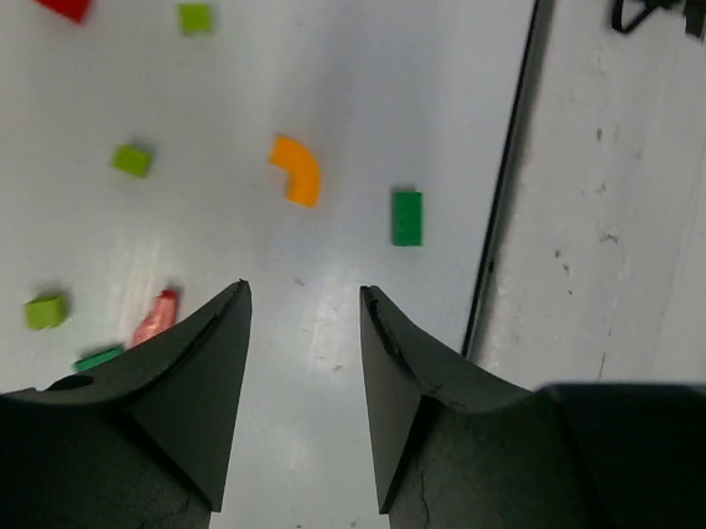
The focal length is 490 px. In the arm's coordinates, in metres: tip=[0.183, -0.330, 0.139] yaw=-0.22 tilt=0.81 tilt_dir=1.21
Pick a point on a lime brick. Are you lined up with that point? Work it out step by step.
Lime brick: pixel (130, 160)
Where the gripper would land if lowered vertically: (280, 247)
Error right in the image ≈ -0.079 m
Error up in the image ≈ 0.048 m
Image right, in the arm's axes = (cos(yaw), sin(yaw)) = (cos(-0.22), sin(-0.22)) = (0.976, -0.218)
Image up, in the arm's axes = (-sin(yaw), cos(yaw)) = (0.218, 0.976)
Move = error right · image right + error up · image up = -0.079 · (0.976, -0.218) + 0.048 · (0.218, 0.976) = (-0.067, 0.064) m
Goal = tip + move = (0.183, -0.330) + (-0.067, 0.064) = (0.116, -0.266) m
Length of the move = √((-0.067)² + 0.064²) = 0.093 m
Lined up (within 0.02 m)? 0.093 ≥ 0.02, so no
